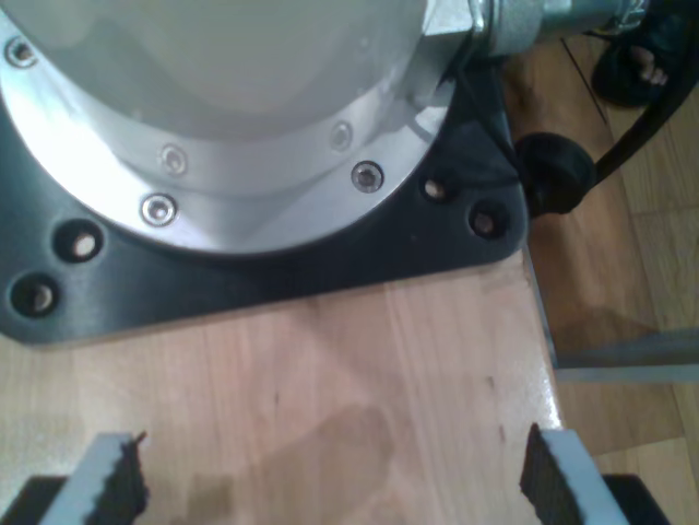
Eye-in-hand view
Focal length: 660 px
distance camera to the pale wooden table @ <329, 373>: 19 cm
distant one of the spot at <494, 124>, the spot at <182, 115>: the spot at <494, 124>
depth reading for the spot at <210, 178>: 12 cm
